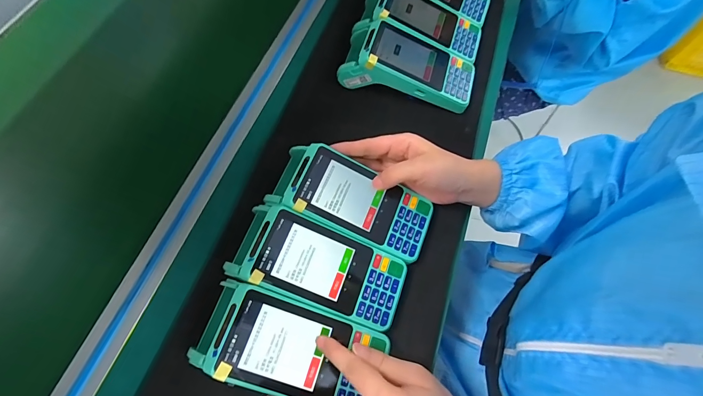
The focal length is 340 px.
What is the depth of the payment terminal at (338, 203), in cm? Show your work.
Edge pixels: (284, 169), (426, 230)
Physical size: about 16.3 cm
Size in the image = sqrt((426 - 284)^2 + (230 - 169)^2) = 155 px
Distance = focal length * physical size / size in the image = 340 * 16.3 / 155 = 35.8 cm
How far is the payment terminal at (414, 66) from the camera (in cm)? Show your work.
Edge pixels: (349, 51), (473, 78)
Physical size: about 16.6 cm
Size in the image = sqrt((473 - 349)^2 + (78 - 51)^2) = 127 px
Distance = focal length * physical size / size in the image = 340 * 16.6 / 127 = 44.4 cm
